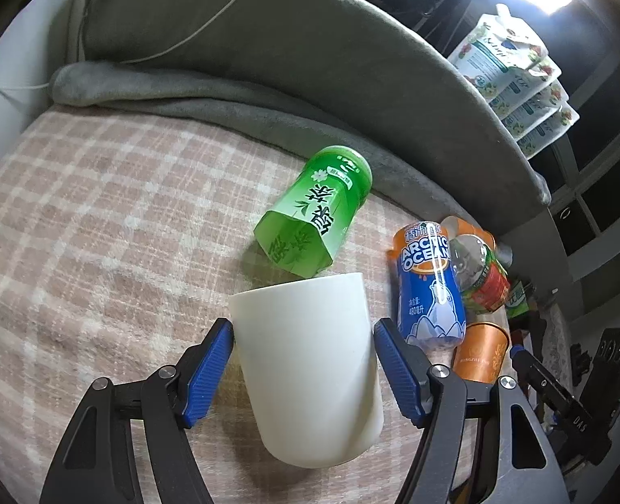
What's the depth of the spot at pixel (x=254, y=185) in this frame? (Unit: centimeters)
22.7
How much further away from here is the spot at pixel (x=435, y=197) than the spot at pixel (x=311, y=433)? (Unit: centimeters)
23.6
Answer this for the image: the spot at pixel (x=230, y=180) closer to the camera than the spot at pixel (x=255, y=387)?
no
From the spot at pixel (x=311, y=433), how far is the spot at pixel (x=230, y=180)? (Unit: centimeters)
20.7
